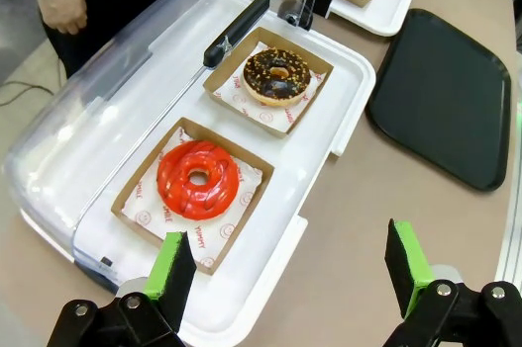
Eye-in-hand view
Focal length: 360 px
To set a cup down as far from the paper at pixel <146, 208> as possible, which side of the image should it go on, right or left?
right
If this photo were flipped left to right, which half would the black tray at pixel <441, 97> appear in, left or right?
left
